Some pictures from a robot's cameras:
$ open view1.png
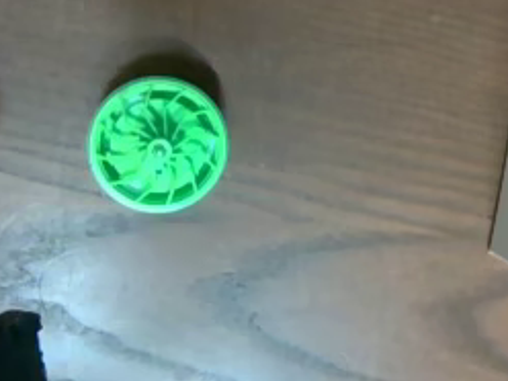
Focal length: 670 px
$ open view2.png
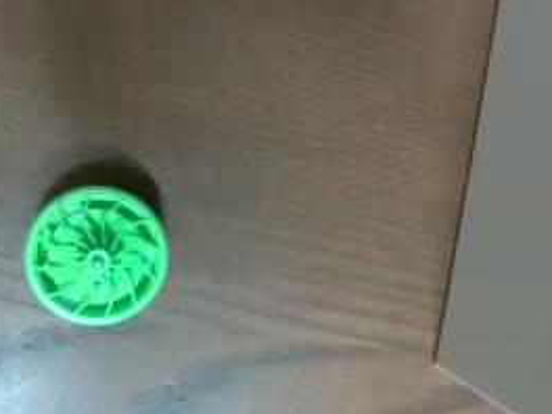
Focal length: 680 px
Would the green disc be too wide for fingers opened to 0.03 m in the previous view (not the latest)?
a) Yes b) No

a) Yes

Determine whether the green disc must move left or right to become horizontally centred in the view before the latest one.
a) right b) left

a) right

